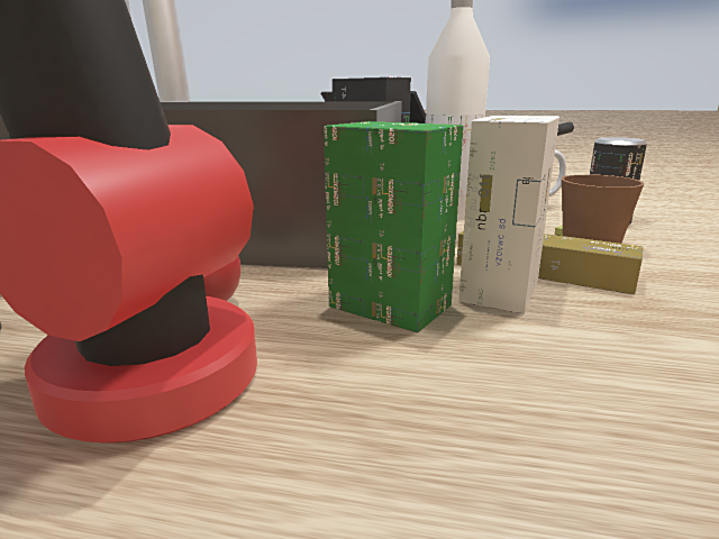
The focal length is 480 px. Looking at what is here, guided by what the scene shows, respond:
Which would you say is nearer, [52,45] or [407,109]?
[52,45]

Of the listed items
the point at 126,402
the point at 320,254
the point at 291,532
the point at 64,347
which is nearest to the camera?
the point at 291,532

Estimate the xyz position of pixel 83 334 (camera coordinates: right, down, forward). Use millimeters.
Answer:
(-148, 35, 259)

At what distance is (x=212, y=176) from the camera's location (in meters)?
0.30

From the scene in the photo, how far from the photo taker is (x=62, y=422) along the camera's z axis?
10.70 inches

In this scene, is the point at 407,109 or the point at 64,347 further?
the point at 407,109

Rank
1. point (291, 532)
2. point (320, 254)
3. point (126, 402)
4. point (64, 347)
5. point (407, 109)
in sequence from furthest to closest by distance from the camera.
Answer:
point (407, 109), point (320, 254), point (64, 347), point (126, 402), point (291, 532)

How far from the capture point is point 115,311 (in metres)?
0.24

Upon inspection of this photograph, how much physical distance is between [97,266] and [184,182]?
0.07m

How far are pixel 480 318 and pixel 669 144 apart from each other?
173.7cm

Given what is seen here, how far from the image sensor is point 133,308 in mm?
260

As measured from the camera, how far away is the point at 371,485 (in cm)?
24.6

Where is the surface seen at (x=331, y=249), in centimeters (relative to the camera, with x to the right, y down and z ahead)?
(-2.4, -1.7, 42.6)

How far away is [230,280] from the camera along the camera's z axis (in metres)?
0.42

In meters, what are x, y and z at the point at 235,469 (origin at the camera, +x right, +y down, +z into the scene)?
(-0.066, 0.106, 0.257)

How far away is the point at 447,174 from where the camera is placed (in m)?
0.39

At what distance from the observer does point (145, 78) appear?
0.907 feet

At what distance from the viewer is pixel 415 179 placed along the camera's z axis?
1.178 ft

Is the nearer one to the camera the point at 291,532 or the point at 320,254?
the point at 291,532

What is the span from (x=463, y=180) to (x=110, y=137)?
0.55 m

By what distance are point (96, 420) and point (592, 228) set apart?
52.4 centimetres

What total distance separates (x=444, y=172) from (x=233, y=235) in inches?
6.72

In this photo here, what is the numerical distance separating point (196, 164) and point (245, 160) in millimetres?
232
